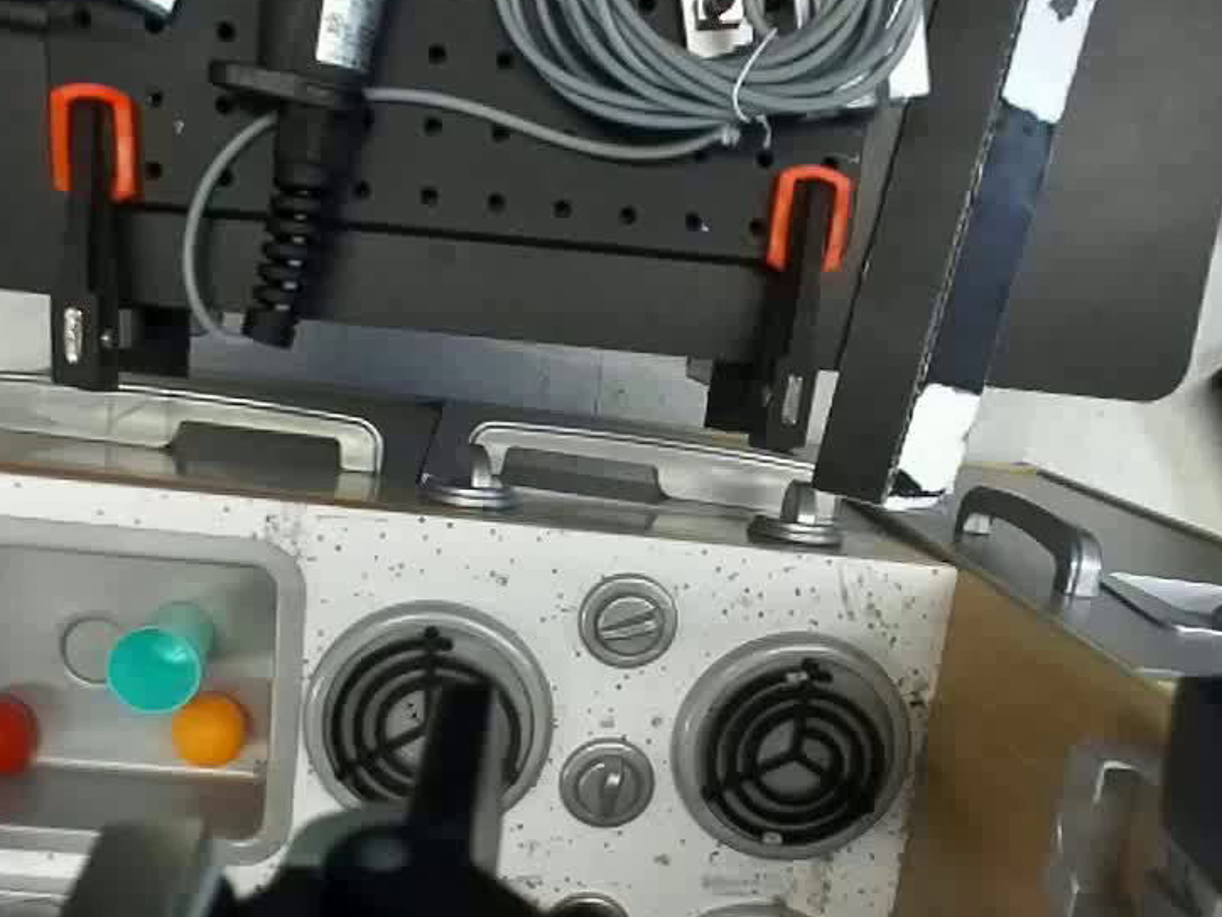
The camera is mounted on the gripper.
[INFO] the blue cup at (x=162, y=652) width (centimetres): 6.3
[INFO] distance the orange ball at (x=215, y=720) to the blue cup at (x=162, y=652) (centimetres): 6.5
